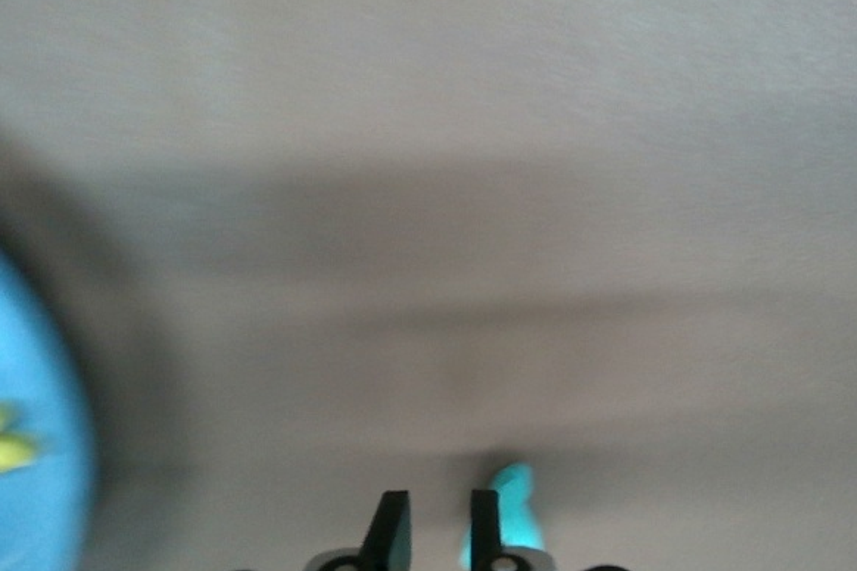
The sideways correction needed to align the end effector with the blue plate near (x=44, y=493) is 12.4 cm to the left.
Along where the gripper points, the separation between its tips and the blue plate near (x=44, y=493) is 1.2 cm.
